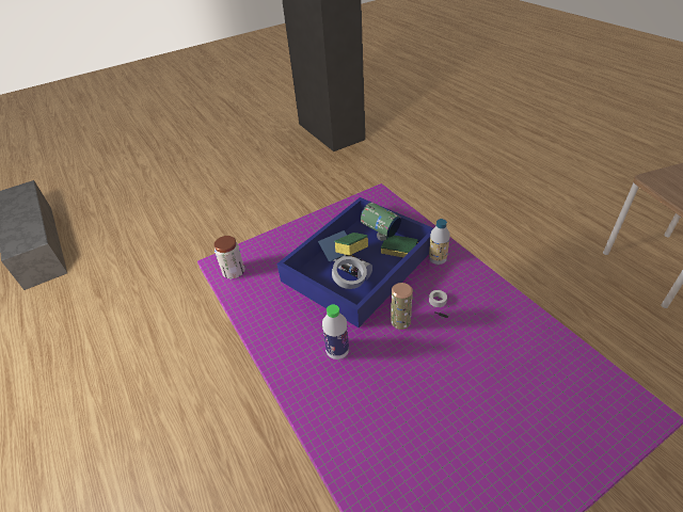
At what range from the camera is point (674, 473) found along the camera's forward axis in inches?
62.41

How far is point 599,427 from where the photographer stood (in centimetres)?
101.4

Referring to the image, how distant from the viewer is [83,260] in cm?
259.9

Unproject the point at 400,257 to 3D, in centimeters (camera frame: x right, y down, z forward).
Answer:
(18.5, 0.5, 144.4)

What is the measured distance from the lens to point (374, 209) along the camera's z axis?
4.674 feet

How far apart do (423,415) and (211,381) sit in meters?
1.186

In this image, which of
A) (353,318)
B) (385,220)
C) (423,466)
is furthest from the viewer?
(385,220)

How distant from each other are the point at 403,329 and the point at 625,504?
103.3cm

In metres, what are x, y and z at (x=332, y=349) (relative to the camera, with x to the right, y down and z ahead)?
(-0.023, 0.235, 1.160)

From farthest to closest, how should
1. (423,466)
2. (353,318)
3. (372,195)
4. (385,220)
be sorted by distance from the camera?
(372,195), (385,220), (353,318), (423,466)

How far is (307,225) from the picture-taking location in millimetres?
1594

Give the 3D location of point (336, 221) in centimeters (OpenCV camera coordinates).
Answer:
(-1.6, -11.2, 149.1)

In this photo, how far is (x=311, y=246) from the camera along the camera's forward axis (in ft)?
4.708

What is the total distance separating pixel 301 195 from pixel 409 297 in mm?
1880

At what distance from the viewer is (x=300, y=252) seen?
1.402 metres

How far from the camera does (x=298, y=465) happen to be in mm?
1686

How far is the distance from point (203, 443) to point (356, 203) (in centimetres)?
109.2

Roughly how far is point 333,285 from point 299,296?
0.348 feet

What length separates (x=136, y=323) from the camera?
87.96 inches

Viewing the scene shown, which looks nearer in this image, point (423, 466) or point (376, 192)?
point (423, 466)

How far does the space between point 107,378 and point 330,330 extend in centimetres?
139.2

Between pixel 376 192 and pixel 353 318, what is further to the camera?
pixel 376 192

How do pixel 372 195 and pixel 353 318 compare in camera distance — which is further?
pixel 372 195
